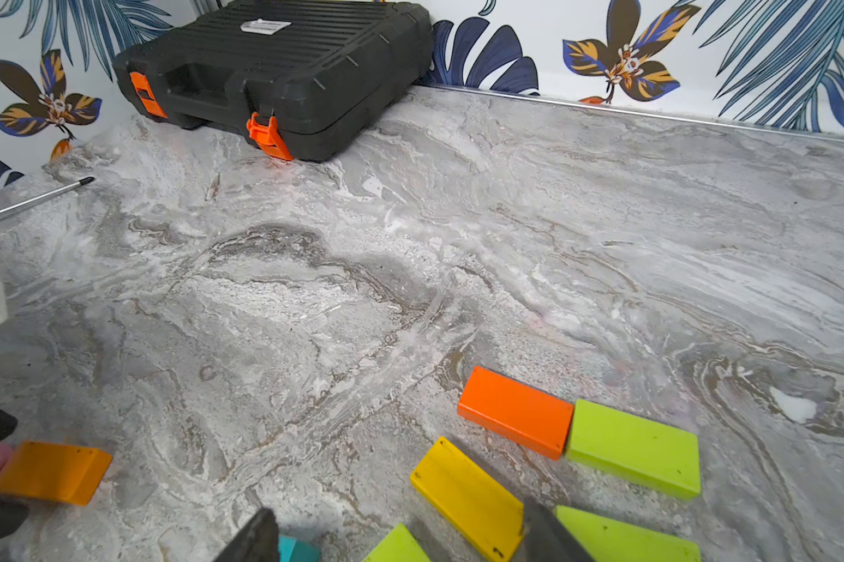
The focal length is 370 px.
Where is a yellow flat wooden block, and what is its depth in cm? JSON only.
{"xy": [468, 501], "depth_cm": 18.9}
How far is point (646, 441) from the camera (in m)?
0.20
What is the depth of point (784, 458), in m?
0.20
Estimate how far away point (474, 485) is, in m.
0.19
